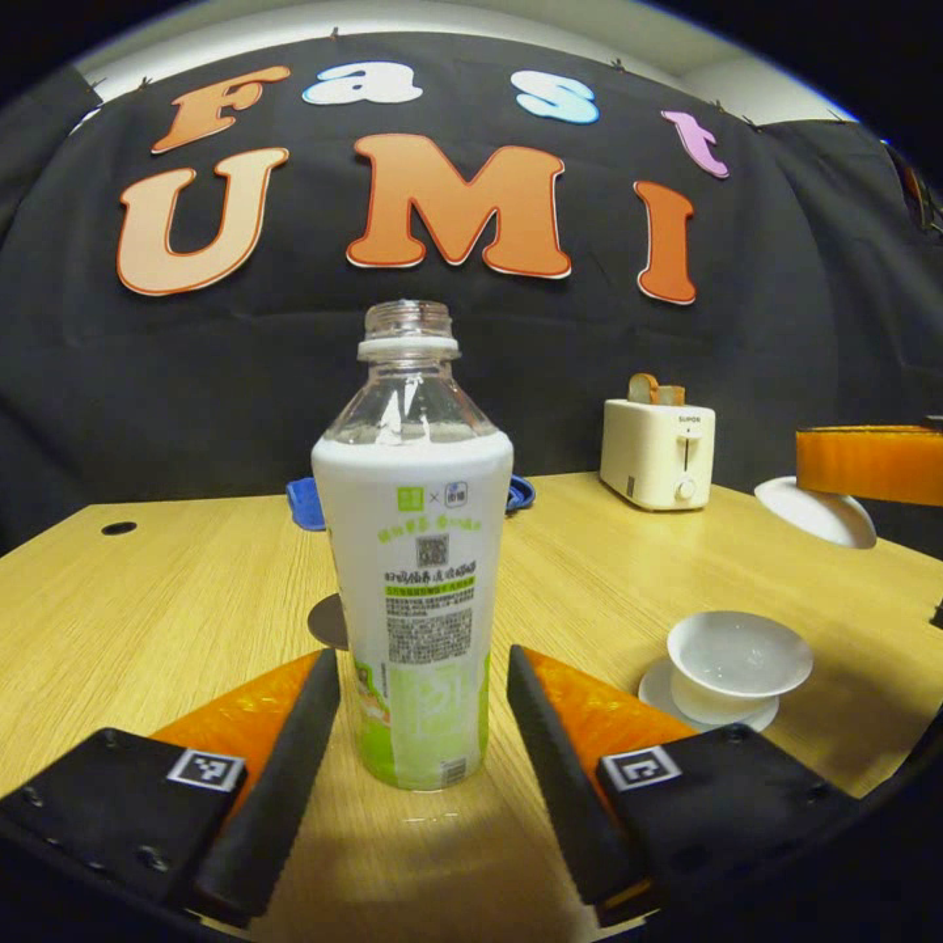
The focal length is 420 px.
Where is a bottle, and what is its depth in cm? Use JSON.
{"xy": [410, 456], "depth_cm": 9.5}
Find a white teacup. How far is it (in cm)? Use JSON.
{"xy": [741, 656], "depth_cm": 15.2}
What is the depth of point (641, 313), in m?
0.590
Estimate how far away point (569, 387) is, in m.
0.630
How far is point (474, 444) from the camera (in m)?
0.100
